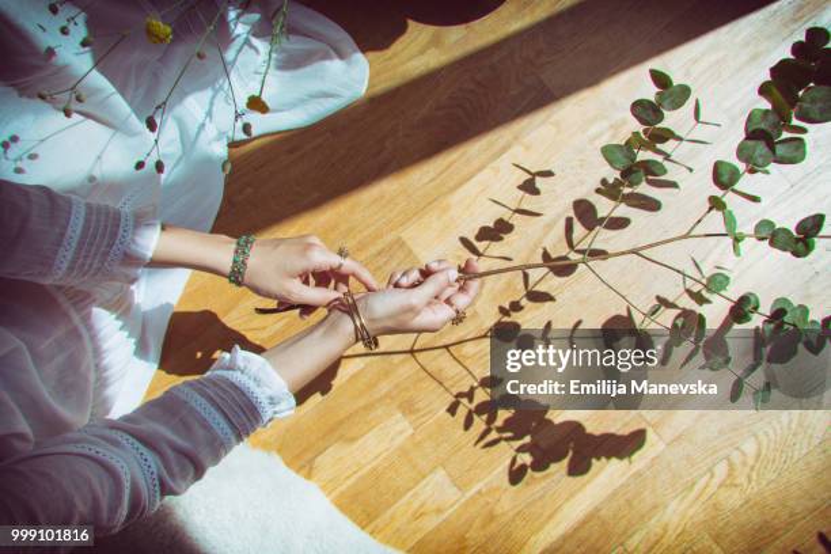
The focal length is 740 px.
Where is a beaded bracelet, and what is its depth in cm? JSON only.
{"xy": [241, 260], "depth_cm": 80.6}
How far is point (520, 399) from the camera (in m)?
0.926
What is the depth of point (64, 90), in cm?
82.3
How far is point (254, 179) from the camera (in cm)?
99.0
